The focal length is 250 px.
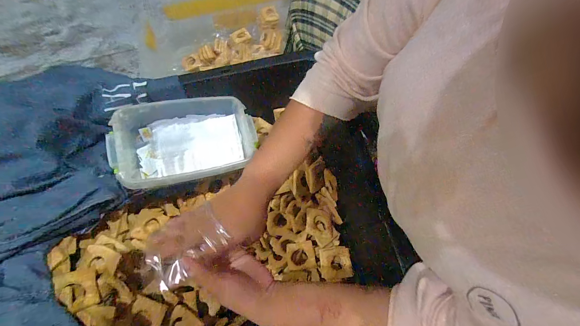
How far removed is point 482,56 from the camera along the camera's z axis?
16.0 centimetres

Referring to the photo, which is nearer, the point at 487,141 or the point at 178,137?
the point at 487,141

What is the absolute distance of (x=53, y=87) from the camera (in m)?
0.387

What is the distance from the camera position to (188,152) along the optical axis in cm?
48.0

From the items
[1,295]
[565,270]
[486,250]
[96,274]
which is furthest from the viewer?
[96,274]

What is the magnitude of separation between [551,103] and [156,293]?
52.8cm

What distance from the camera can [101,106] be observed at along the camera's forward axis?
0.417 m

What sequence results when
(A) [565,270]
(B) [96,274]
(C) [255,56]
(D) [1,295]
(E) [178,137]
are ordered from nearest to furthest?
(A) [565,270] → (D) [1,295] → (B) [96,274] → (E) [178,137] → (C) [255,56]

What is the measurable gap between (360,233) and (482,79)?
396mm

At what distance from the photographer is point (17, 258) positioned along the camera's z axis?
34.7 centimetres

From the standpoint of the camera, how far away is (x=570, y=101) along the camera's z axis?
13.4cm

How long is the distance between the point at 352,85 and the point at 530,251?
230 millimetres

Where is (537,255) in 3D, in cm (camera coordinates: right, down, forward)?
(14.0, 5.2, 14.1)

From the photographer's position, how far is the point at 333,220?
0.532m

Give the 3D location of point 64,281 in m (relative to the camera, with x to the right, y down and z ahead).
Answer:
(-0.323, 0.170, 0.357)

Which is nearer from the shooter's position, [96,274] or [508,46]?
[508,46]

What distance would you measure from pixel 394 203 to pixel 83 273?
0.454 metres

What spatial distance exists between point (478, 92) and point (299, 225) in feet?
1.412

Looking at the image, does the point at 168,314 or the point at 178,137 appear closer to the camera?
the point at 168,314

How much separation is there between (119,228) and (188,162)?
16.7 centimetres

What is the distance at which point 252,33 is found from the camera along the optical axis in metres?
0.849

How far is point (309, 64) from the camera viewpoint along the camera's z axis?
47.4 centimetres

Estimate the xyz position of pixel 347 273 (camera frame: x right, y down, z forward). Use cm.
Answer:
(11.3, 21.8, 49.1)
